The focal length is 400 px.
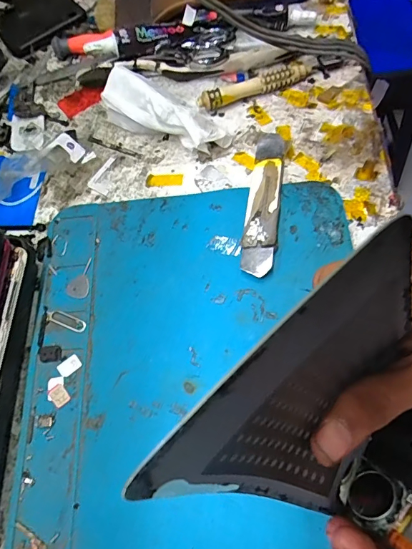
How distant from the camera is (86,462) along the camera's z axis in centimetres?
21.5

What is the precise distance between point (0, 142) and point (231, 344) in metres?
0.24

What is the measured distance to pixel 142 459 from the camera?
0.21 meters

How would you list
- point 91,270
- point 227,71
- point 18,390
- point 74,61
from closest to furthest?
1. point 18,390
2. point 91,270
3. point 227,71
4. point 74,61

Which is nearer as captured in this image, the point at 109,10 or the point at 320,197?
the point at 320,197

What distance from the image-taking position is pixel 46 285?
0.26 meters

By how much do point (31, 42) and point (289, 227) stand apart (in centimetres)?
28.3

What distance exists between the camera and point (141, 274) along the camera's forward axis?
25.8cm

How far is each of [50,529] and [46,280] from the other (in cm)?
13.9

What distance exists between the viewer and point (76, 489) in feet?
0.69

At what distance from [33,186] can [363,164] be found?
23.5 centimetres

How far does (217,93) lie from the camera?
29.8cm

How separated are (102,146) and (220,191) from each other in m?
0.10

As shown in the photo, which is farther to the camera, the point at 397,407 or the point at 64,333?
the point at 64,333

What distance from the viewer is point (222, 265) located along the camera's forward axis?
25.3 cm

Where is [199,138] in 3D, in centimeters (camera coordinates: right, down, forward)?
(-0.4, -9.1, 27.2)

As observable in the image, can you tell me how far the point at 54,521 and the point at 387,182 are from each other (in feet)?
0.92

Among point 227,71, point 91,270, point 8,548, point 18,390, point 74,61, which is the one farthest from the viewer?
point 74,61

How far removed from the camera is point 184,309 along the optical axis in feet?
0.80

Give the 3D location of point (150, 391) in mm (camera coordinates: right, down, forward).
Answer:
(-30, 66, 226)

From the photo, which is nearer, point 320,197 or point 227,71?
point 320,197

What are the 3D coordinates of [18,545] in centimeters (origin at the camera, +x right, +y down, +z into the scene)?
(-9.2, 13.5, 20.3)

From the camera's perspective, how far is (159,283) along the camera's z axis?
9.97 inches
